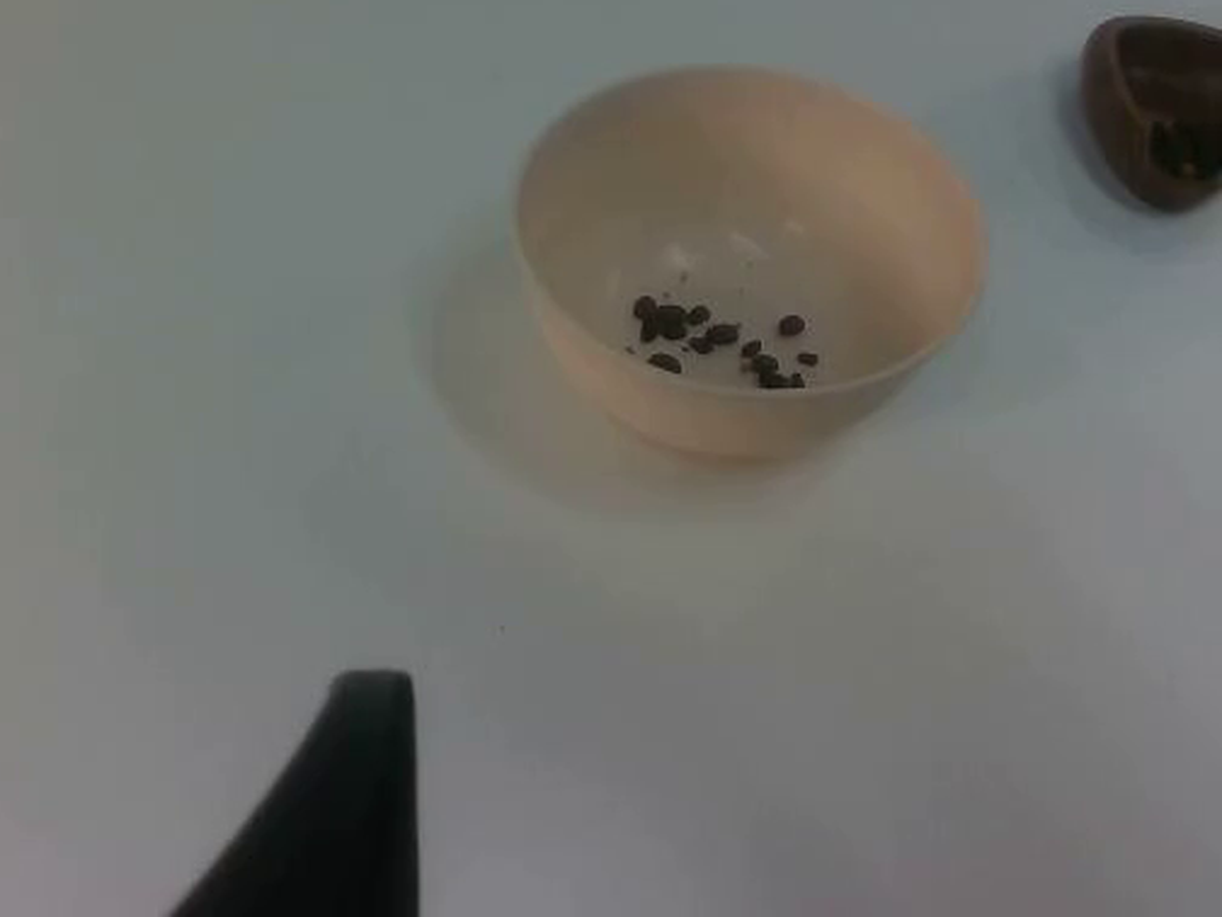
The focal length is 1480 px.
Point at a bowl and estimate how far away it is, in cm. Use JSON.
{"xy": [750, 195], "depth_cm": 52.9}
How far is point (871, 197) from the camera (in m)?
0.507
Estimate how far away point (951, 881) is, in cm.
40.1
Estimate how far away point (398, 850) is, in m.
0.106
